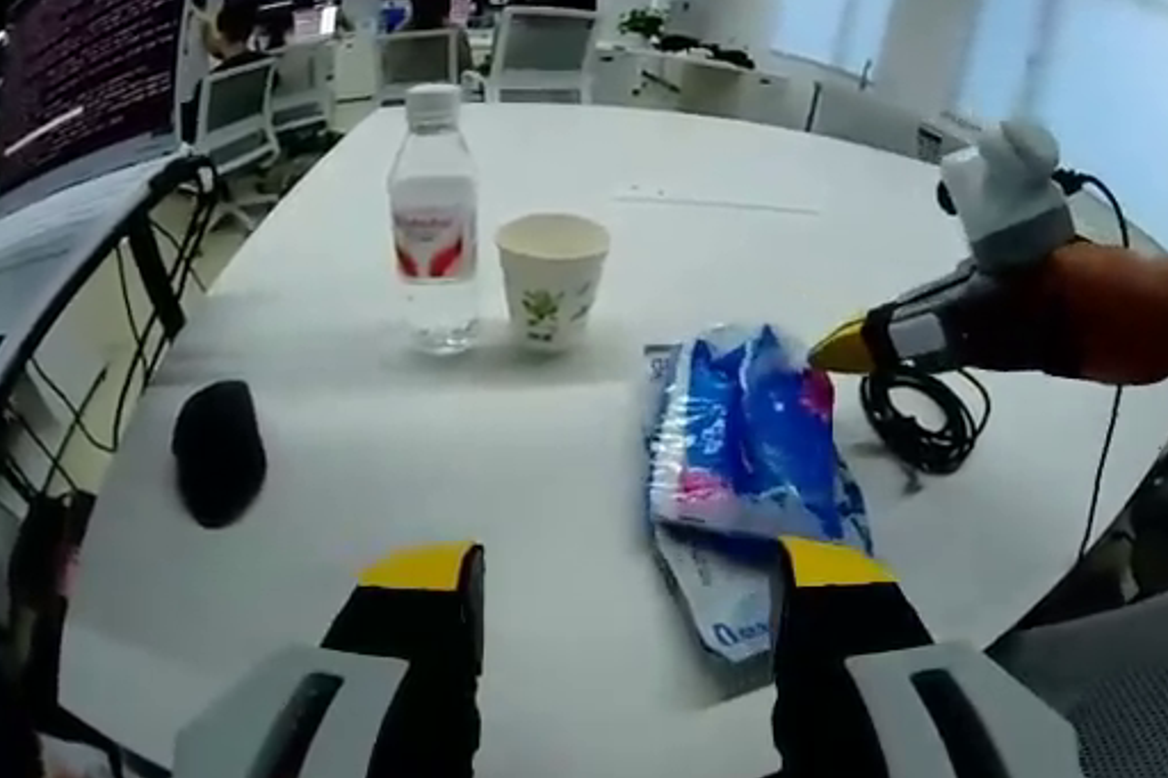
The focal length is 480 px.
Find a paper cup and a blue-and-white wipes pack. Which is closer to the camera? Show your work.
Paper cup: pixel (571, 272), depth ≈ 29.0 cm
Blue-and-white wipes pack: pixel (747, 471), depth ≈ 22.9 cm
Comparison: 22.9 < 29.0
Answer: blue-and-white wipes pack
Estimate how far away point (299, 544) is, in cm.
18.9
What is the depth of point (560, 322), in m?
0.314
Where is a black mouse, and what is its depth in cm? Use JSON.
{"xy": [226, 452], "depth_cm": 20.0}
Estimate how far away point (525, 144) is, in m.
0.733
